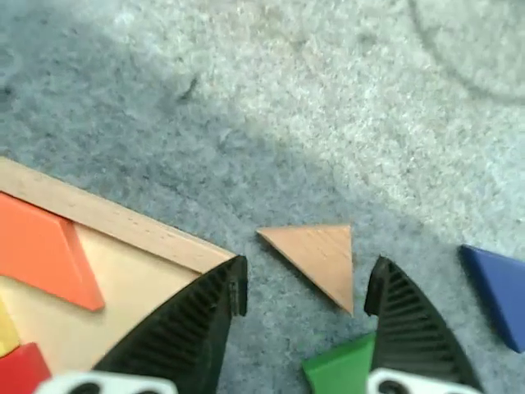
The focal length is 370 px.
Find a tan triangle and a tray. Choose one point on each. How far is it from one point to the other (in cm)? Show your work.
Tan triangle: pixel (320, 255), depth ≈ 13.6 cm
Tray: pixel (124, 224), depth ≈ 13.3 cm
Offset in the image plane ≈ 7.2 cm
Depth offset = 13.6 − 13.3 = 0.3 cm
Straight-line distance = √(offset in the image plane² + depth offset²) = √(7.2² + 0.3²) = 7.2 cm
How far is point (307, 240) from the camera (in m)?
0.136
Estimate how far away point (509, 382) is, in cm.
15.5
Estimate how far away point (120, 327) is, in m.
0.142
